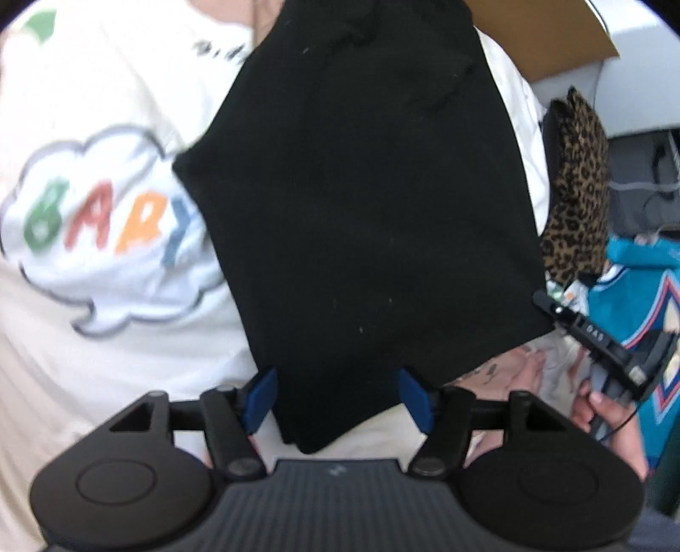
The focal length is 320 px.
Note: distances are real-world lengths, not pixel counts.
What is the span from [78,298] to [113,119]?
0.350 feet

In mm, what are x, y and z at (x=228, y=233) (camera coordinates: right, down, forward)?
(-61, -34, 164)

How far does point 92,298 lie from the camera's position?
0.127 meters

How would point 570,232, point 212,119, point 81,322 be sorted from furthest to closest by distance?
point 570,232, point 212,119, point 81,322

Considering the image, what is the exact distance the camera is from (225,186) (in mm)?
161

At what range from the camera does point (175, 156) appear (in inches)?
5.98

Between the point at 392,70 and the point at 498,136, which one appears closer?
the point at 392,70

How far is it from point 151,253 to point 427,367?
0.705 ft

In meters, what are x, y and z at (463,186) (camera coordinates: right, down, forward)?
(0.105, -0.093, 0.246)

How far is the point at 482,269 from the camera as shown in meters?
0.267

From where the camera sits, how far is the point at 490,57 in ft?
0.986

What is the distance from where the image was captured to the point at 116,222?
5.31 inches

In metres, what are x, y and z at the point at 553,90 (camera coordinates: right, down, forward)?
(0.343, -0.329, 0.343)

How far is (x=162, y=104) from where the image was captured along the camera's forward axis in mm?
146

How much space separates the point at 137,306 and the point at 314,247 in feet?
0.352

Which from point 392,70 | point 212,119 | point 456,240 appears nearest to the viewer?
point 212,119

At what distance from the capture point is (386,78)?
0.201 meters

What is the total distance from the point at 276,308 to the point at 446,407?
120 millimetres

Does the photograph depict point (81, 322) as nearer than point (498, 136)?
Yes

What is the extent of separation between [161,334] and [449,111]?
27.9 cm

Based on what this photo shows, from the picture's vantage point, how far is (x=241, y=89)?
15.7 cm

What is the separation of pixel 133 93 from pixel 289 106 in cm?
10.3

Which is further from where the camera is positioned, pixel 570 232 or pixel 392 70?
pixel 570 232
